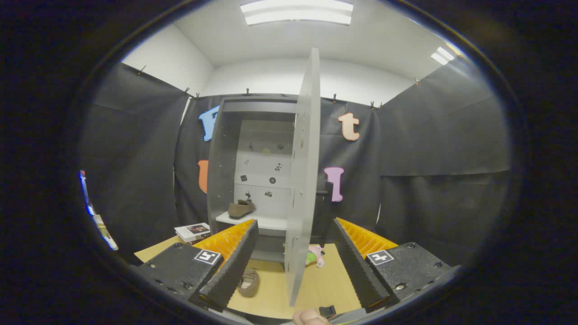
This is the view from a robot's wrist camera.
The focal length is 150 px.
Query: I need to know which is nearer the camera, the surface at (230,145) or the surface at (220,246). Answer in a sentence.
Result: Checking the surface at (230,145) against the surface at (220,246), the one with less depth is the surface at (220,246).
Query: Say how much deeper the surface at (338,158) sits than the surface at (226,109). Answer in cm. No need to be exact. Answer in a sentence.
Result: From the camera, the surface at (338,158) is more distant than the surface at (226,109) by 48 cm.
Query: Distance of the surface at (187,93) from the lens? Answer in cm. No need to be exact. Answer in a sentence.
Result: The camera sees the surface at (187,93) at a depth of 93 cm.
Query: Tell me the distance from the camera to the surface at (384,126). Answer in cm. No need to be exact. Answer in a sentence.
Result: The depth of the surface at (384,126) is 102 cm.
